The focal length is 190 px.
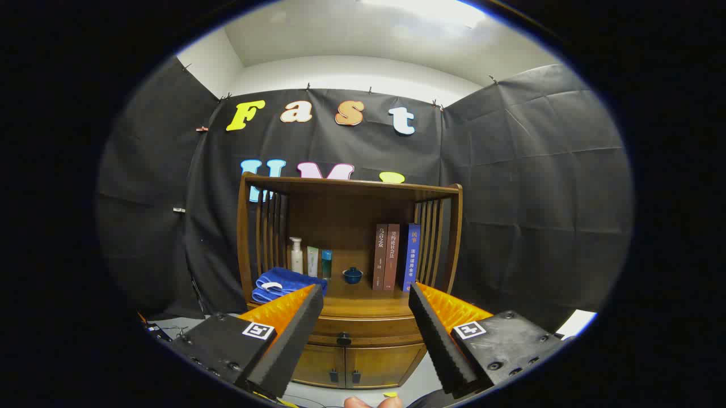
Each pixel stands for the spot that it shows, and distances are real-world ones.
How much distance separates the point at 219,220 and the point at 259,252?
799 millimetres

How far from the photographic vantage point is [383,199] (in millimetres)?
750

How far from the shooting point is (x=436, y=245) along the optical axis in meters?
0.52

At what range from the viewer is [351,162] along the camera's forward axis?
1.10m

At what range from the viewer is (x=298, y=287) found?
445 mm

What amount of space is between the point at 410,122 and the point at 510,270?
1.25 m

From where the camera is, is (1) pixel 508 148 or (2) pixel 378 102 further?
(2) pixel 378 102

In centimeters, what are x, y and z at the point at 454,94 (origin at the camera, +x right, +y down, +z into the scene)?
(85.5, -133.4, 132.5)

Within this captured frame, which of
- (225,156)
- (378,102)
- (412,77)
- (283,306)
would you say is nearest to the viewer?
(283,306)

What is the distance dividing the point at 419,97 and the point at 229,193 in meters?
1.71

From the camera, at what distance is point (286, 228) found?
0.71 meters

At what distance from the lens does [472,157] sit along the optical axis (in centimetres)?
96.4

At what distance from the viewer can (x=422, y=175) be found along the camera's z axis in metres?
1.15

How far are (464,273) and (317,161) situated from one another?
1.17 meters

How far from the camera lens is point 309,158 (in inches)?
41.98

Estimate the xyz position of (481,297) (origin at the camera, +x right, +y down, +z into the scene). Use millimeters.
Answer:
(616, 535, 763)

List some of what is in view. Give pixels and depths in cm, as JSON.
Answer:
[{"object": "folded blue towel", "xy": [281, 283], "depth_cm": 44.6}, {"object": "countertop", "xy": [363, 303], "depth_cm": 48.6}, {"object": "small blue bowl", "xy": [352, 275], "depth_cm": 62.2}, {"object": "wooden cabinet", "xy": [351, 226], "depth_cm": 74.1}, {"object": "dark round knob", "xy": [343, 339], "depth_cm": 36.7}]

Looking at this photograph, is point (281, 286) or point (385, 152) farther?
point (385, 152)
